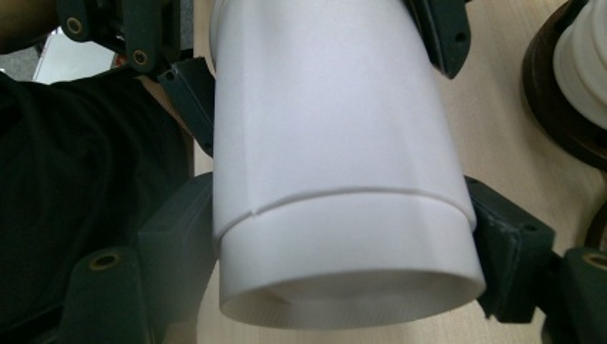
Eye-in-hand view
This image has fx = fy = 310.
Q: need distance the cup near (337, 144) to the point at (66, 134)
Answer in a sentence.
A: Measured point to point, the cup near (337, 144) and the point at (66, 134) are 28.1cm apart.
Q: How much more distant from the viewpoint is the point at (66, 134) than the point at (40, 248)? Answer in a sentence.
A: The extra depth of the point at (66, 134) over the point at (40, 248) is 3.9cm.
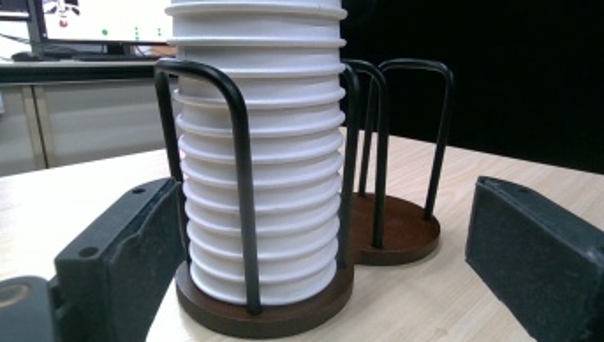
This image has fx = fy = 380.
Q: need distance the brown disc near (393, 228) to the point at (53, 20)
Answer in a sentence.
A: Measured point to point, the brown disc near (393, 228) and the point at (53, 20) are 169.6cm apart.
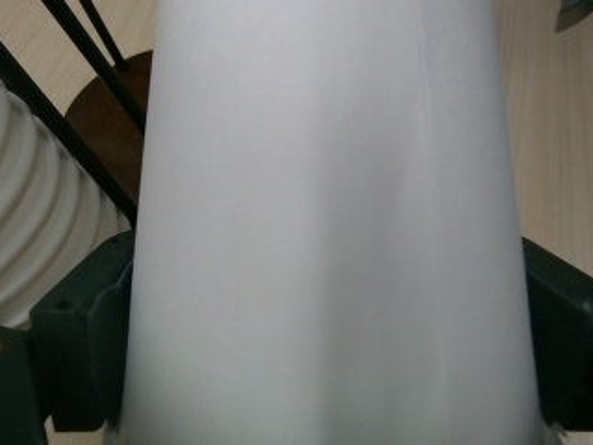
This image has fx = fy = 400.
Q: need distance the cup near (323, 223) to the point at (34, 293)
Answer in a sentence.
A: Measured point to point, the cup near (323, 223) and the point at (34, 293) are 12.5cm apart.
